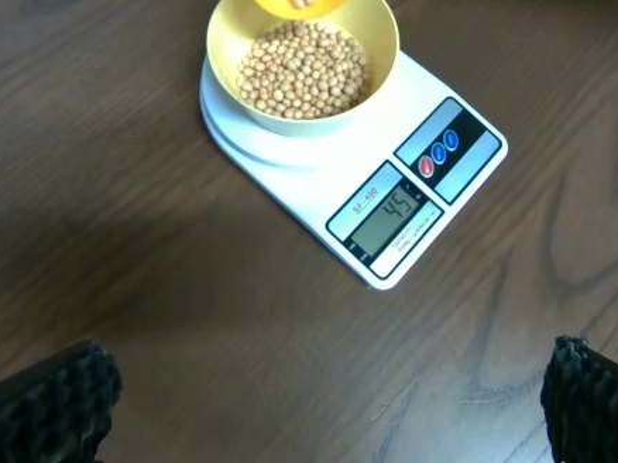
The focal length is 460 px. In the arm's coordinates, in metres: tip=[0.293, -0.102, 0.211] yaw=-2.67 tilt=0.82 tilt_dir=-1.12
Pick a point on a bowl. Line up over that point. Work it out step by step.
Bowl: pixel (241, 20)
Where the gripper would land: (325, 378)
Gap right in the picture ≈ -0.060 m
Gap up in the picture ≈ 0.225 m
Picture right, in the arm's axes = (cos(yaw), sin(yaw)) = (cos(-2.67), sin(-2.67)) = (-0.891, -0.454)
Picture up, in the arm's axes = (-sin(yaw), cos(yaw)) = (0.454, -0.891)
Move = gap right * picture right + gap up * picture up = -0.060 * (-0.891, -0.454) + 0.225 * (0.454, -0.891) = (0.156, -0.173) m
Goal = tip + move = (0.293, -0.102) + (0.156, -0.173) = (0.449, -0.275) m
Distance to move = sqrt(0.156^2 + (-0.173)^2) = 0.233 m
Already lined up (within 0.02 m)? 0.233 >= 0.02, so no
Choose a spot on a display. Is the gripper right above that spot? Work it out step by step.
Display: pixel (392, 213)
Where the gripper would land: (325, 378)
Gap right in the picture ≈ 0.046 m
Gap up in the picture ≈ 0.107 m
Picture right, in the arm's axes = (cos(yaw), sin(yaw)) = (cos(-2.67), sin(-2.67)) = (-0.891, -0.454)
Picture up, in the arm's axes = (-sin(yaw), cos(yaw)) = (0.454, -0.891)
Move = gap right * picture right + gap up * picture up = 0.046 * (-0.891, -0.454) + 0.107 * (0.454, -0.891) = (0.008, -0.116) m
Goal = tip + move = (0.293, -0.102) + (0.008, -0.116) = (0.301, -0.218) m
Distance to move = sqrt(0.008^2 + (-0.116)^2) = 0.116 m
Lined up (within 0.02 m)? 0.116 >= 0.02, so no
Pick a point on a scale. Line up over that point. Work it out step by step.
Scale: pixel (377, 181)
Where the gripper would land: (325, 378)
Gap right in the picture ≈ 0.035 m
Gap up in the picture ≈ 0.129 m
Picture right, in the arm's axes = (cos(yaw), sin(yaw)) = (cos(-2.67), sin(-2.67)) = (-0.891, -0.454)
Picture up, in the arm's axes = (-sin(yaw), cos(yaw)) = (0.454, -0.891)
Move = gap right * picture right + gap up * picture up = 0.035 * (-0.891, -0.454) + 0.129 * (0.454, -0.891) = (0.027, -0.131) m
Goal = tip + move = (0.293, -0.102) + (0.027, -0.131) = (0.320, -0.233) m
Distance to move = sqrt(0.027^2 + (-0.131)^2) = 0.134 m
Already lined up (within 0.02 m)? 0.134 >= 0.02, so no
